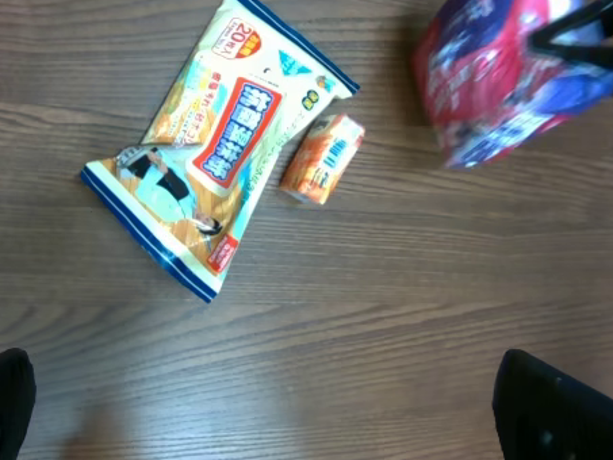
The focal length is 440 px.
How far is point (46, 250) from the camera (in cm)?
35.6
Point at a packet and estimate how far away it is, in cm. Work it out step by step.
Pixel: (333, 138)
Edges: (298, 197), (347, 116)
Size in pixels = sqrt((347 - 298)^2 + (197 - 116)^2) = 95 px
Real size ≈ 7.9 cm
Distance from the camera = focal length * real size / size in pixels = 440 * 7.9 / 95 = 36.6 cm
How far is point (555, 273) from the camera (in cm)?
48.1
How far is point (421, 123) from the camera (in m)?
0.428
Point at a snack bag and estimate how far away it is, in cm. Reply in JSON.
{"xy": [180, 184], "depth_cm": 33.5}
